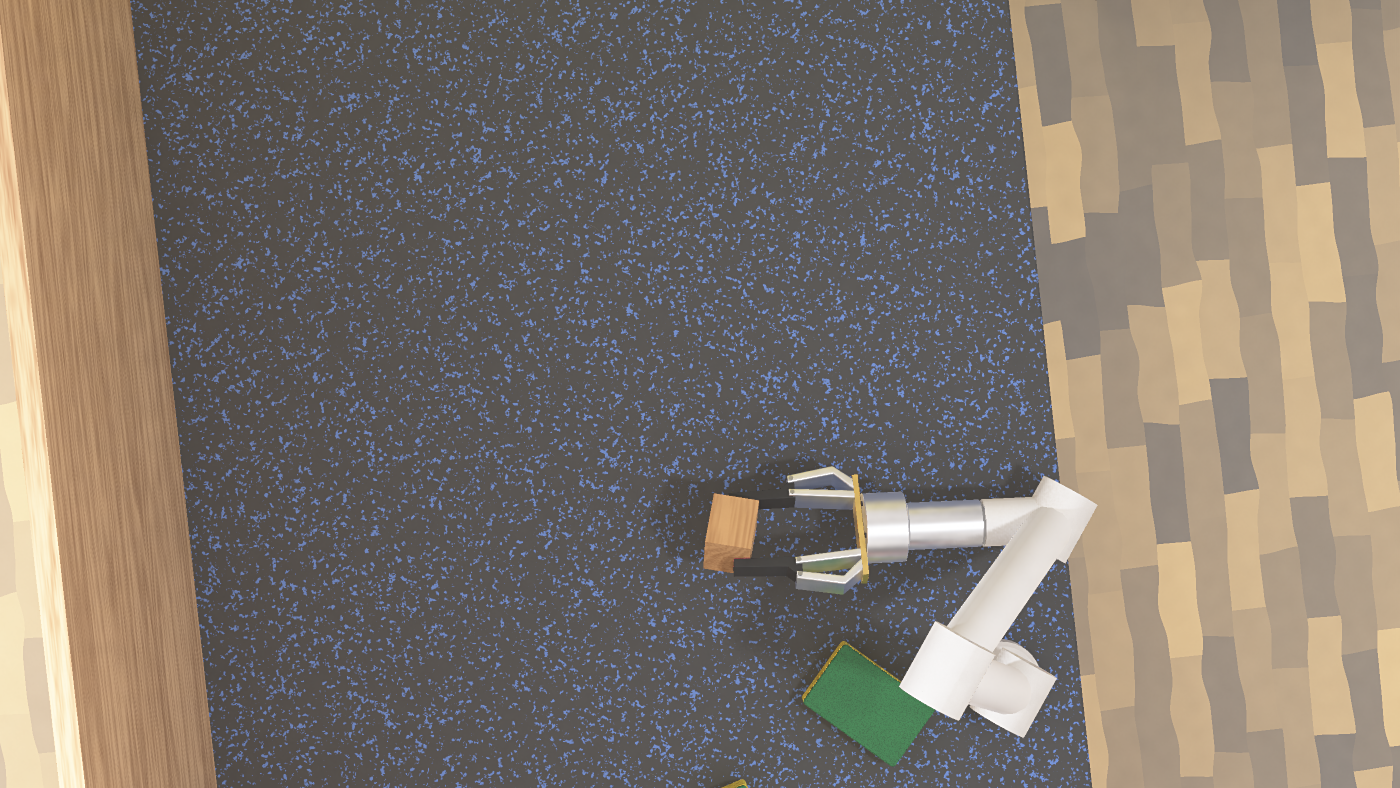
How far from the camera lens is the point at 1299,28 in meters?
2.985

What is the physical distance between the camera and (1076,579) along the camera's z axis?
299.2 centimetres

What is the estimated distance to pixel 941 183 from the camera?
7.772 feet

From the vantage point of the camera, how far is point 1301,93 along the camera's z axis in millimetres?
2986

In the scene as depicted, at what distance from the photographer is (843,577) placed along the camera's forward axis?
225.4cm

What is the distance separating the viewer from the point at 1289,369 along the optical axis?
299.0 cm

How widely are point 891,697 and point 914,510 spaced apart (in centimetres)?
19.5

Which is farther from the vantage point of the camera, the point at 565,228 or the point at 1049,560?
the point at 565,228

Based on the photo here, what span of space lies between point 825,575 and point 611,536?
0.238 metres

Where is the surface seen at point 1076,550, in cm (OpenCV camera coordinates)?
(46.9, 19.5, 299.1)

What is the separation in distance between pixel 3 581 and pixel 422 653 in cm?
85.1

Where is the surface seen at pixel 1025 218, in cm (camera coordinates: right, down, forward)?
(32.1, -17.3, 237.0)

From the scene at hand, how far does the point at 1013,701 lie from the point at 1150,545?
85.1 centimetres

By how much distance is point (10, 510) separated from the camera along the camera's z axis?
2.981 metres

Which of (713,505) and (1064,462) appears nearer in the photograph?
(713,505)

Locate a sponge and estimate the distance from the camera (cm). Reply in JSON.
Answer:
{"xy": [867, 704], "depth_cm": 234.1}

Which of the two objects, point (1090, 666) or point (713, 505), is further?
point (1090, 666)

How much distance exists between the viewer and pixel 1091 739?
2.994 metres
